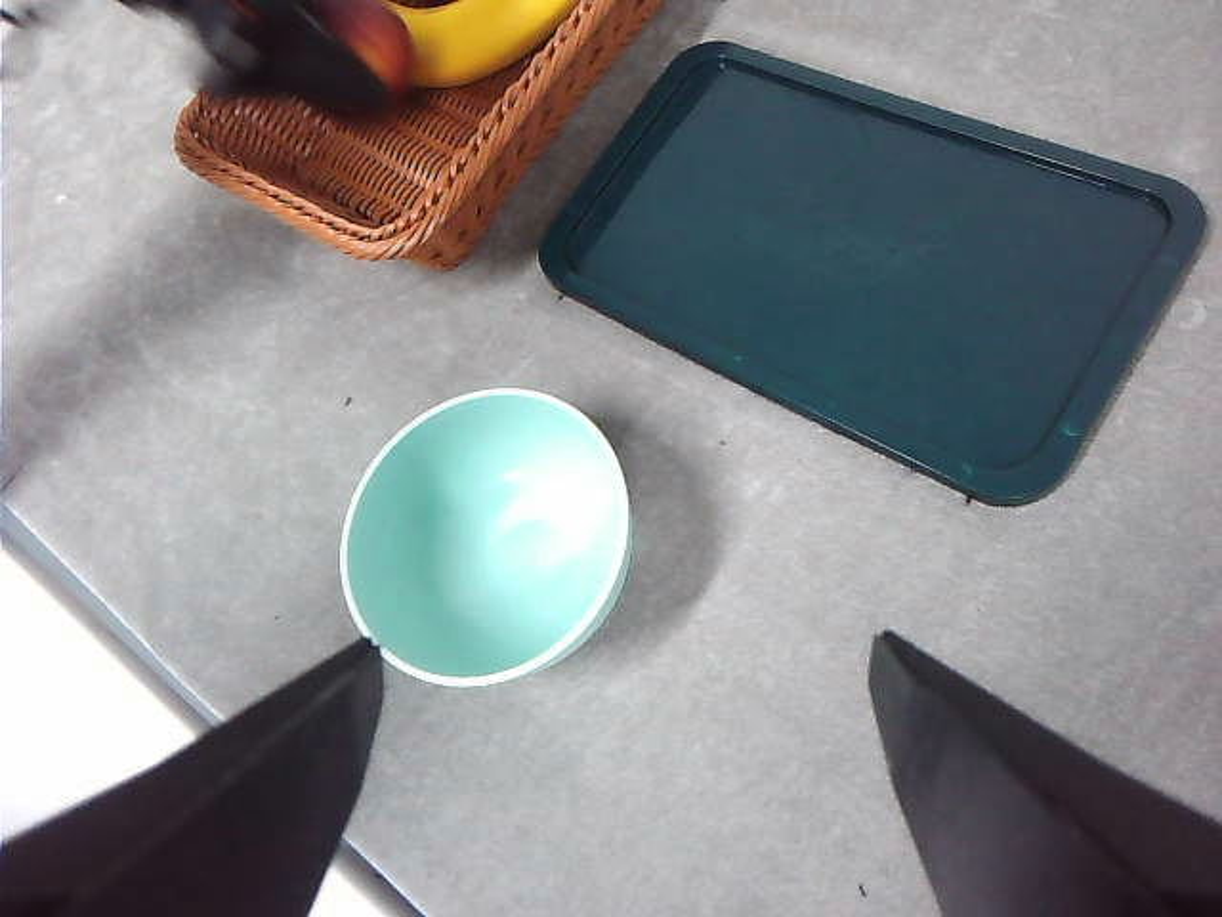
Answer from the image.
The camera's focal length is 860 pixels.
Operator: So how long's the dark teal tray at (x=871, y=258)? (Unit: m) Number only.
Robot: 0.271
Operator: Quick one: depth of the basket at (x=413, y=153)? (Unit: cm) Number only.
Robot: 48.8
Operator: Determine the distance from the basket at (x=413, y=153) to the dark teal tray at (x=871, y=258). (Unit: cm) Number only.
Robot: 26.4
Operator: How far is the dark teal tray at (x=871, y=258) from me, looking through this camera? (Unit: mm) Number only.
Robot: 391
